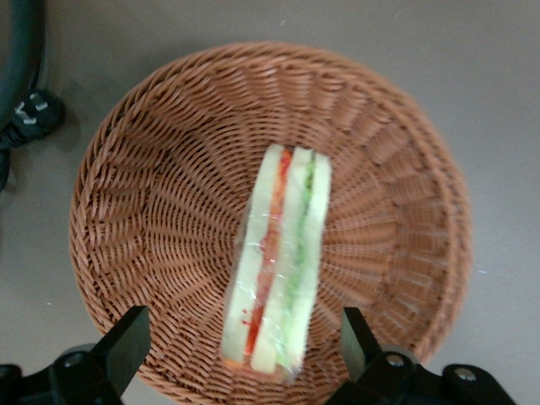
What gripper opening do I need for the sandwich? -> The real width of the sandwich is roughly 5.1 centimeters.
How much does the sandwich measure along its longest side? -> At its longest, the sandwich measures roughly 14.8 centimeters.
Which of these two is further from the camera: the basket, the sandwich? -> Between the sandwich and the basket, the one that lies farther from the camera is the basket.
